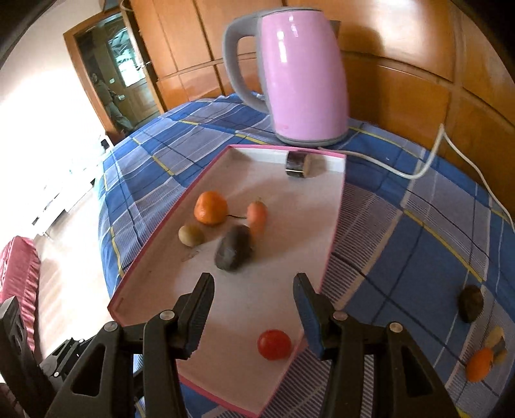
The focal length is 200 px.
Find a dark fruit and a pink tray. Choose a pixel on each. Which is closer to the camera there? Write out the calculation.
Dark fruit: at (235, 249), depth ≈ 17.7 cm
Pink tray: at (228, 370), depth ≈ 13.4 cm
Depths: 13.4 < 17.7
Answer: pink tray
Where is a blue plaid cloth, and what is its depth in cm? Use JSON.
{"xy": [410, 243], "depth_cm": 17.0}
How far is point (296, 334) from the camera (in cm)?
14.4
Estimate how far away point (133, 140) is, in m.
0.611
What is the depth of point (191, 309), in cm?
8.1
